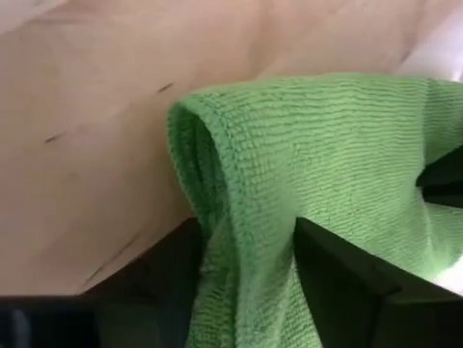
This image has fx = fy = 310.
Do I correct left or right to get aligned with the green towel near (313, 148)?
Right.
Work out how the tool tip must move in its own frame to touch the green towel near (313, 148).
2.1 cm right / 2.6 cm up / 1.0 cm forward.
